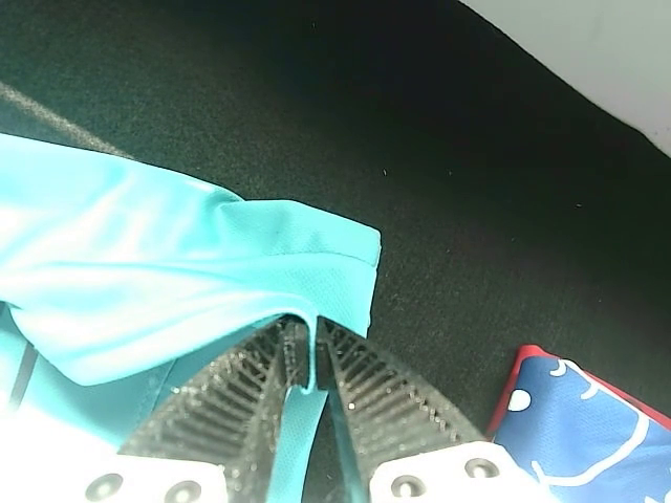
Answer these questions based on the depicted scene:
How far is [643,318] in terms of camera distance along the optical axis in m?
0.26

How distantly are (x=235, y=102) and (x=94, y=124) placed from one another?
0.209ft

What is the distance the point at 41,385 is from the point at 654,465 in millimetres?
247

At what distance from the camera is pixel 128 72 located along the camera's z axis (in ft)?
0.73

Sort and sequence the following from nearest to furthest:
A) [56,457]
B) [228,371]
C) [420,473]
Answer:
[420,473], [228,371], [56,457]

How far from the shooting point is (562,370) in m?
0.20

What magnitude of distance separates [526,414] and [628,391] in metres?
0.10

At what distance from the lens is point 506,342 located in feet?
0.79

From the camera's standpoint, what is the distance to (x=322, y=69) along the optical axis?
0.25 metres

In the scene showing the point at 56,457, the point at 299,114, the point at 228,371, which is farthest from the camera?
the point at 299,114

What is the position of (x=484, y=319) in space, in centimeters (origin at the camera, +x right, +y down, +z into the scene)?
(7.8, 3.7, 24.0)

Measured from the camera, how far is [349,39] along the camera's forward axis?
0.25 m

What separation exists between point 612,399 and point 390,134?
0.517ft

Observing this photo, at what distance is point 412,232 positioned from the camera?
0.788 feet

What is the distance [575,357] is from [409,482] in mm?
208

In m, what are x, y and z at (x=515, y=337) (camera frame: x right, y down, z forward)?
(0.093, 0.047, 0.242)

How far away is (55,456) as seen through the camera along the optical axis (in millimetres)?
183

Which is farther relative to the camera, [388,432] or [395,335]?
[395,335]

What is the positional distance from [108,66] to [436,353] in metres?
0.20

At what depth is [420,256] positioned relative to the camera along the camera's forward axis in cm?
23.9

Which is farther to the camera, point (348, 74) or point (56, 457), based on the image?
point (348, 74)

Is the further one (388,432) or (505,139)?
(505,139)

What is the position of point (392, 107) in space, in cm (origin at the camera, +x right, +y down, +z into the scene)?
(3.3, -7.3, 25.2)
